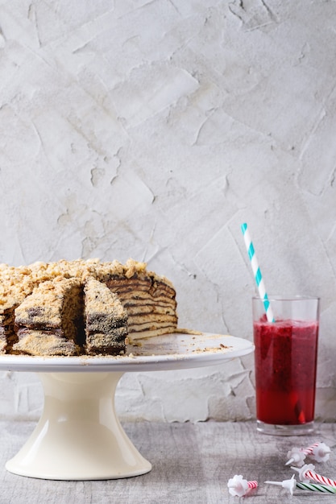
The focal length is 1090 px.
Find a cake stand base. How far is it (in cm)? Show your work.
Pixel: (78, 433)
Edges: (57, 478), (107, 372)
Size in pixels = √((107 − 57)² + (478 − 372)²) = 117 px
Real size ≈ 10.6 cm
Distance from the camera = focal length × real size ÷ size in pixels = 1090 × 10.6 ÷ 117 = 98.8 cm
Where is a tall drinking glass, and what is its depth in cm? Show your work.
Pixel: (286, 364)
Edges: (284, 435), (288, 299)
Size in pixels = √((288 − 284)² + (435 − 299)²) = 136 px
Real size ≈ 14.0 cm
Distance from the camera = focal length × real size ÷ size in pixels = 1090 × 14.0 ÷ 136 = 112.2 cm
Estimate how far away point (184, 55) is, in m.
1.189
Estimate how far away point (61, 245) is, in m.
1.189
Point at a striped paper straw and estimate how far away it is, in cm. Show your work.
Pixel: (257, 272)
Edges: (242, 224), (271, 321)
Size in pixels = √((271 − 242)² + (321 − 224)²) = 101 px
Real size ≈ 10.4 cm
Distance from the camera = focal length × real size ÷ size in pixels = 1090 × 10.4 ÷ 101 = 112.2 cm
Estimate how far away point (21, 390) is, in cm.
119.7
